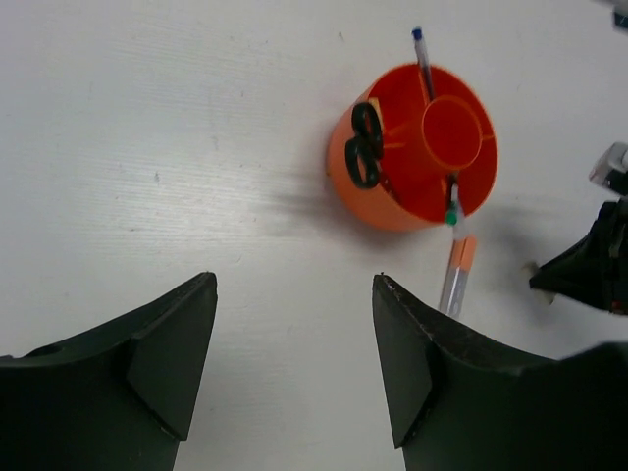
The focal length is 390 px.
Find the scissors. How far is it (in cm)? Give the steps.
Location: (365, 147)
Edges: (364, 102), (364, 188)
Size in the image = 188 - 102 = 86 px
True size ≈ 6.1 cm
Depth = focal length * true size / size in the image = 390 * 6.1 / 86 = 27.7 cm
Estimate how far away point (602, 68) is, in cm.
58.3
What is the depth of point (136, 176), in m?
0.348
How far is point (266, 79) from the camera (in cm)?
39.9
